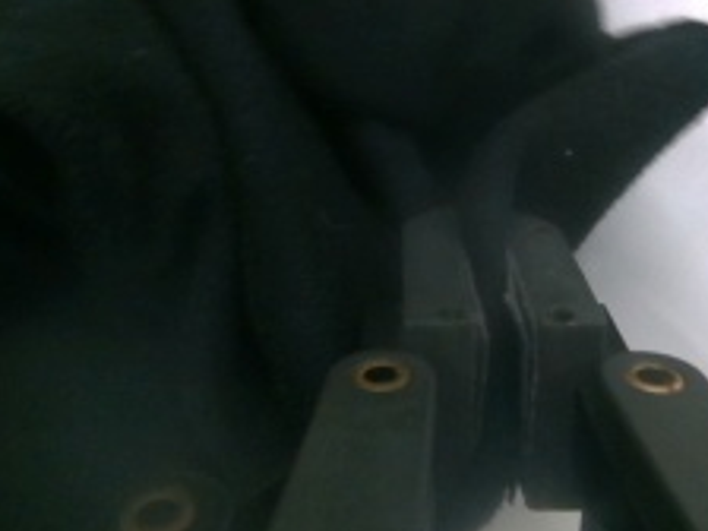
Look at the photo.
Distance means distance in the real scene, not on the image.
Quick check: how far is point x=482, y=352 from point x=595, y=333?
1.3 centimetres
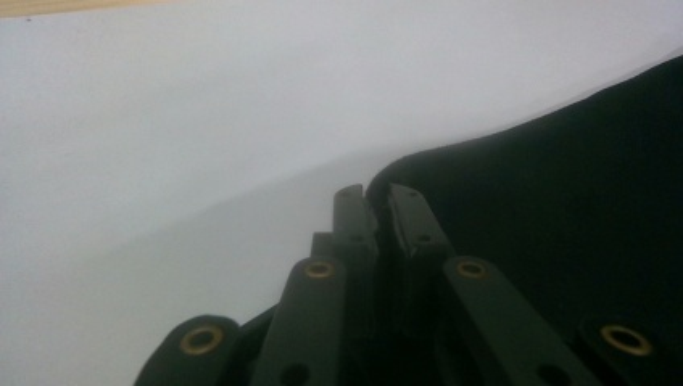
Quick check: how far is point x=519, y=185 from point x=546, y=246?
3.3 centimetres
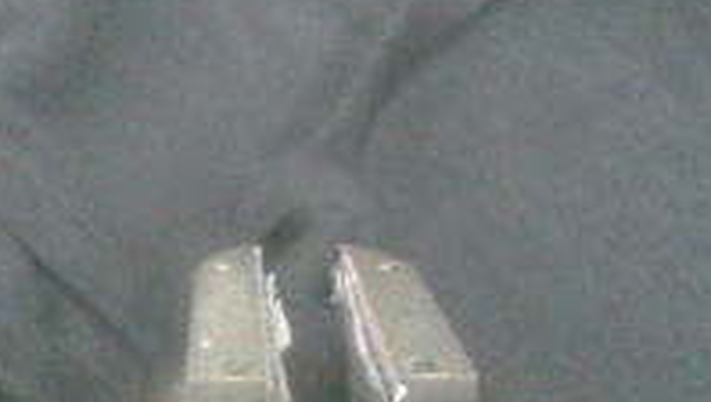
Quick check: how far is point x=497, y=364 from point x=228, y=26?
9.9 centimetres
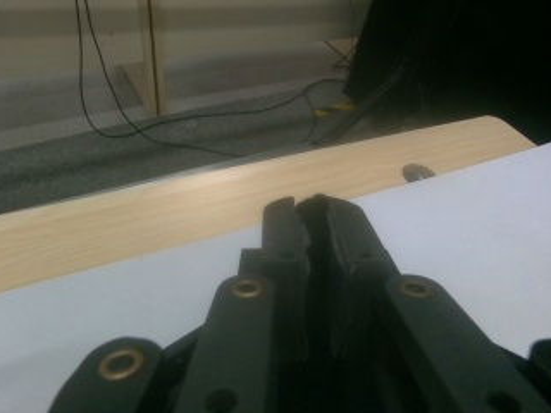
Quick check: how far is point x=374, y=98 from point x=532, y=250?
122.0 centimetres
